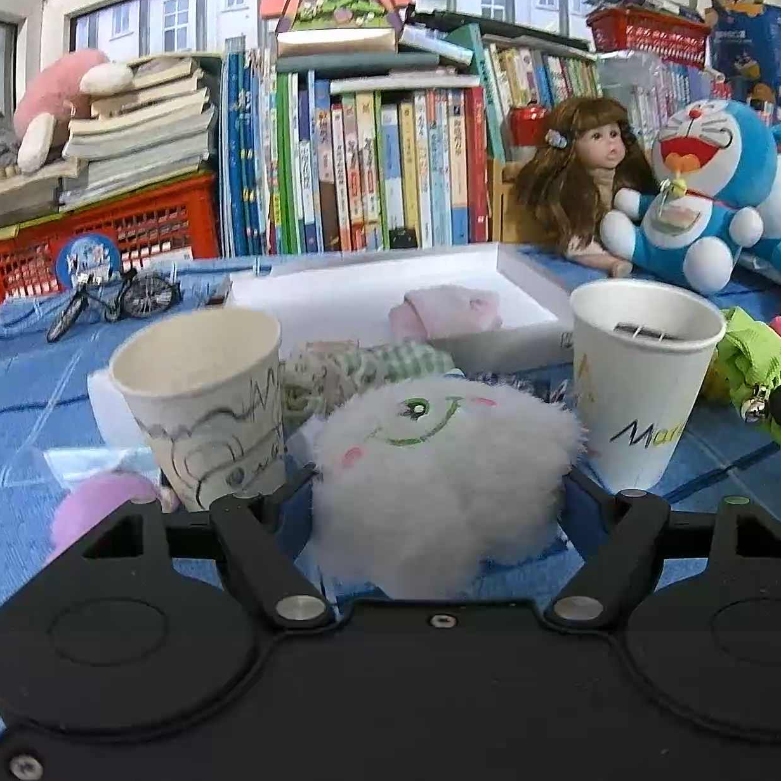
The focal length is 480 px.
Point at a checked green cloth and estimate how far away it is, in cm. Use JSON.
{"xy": [370, 363], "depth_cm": 23.9}
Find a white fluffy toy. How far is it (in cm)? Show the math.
Location: (439, 452)
Edges: (317, 471), (556, 507)
Span in pixels = √((556 − 317)² + (507 − 471)²) = 242 px
True span ≈ 6.8 cm
Distance from the camera = focal length × true span / span in pixels = 480 × 6.8 / 242 = 13.5 cm
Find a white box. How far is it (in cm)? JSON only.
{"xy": [522, 274], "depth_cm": 45.4}
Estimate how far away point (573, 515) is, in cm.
12.0
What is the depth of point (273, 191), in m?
0.54
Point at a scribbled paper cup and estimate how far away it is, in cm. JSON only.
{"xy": [205, 401], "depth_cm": 15.1}
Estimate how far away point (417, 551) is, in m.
0.12
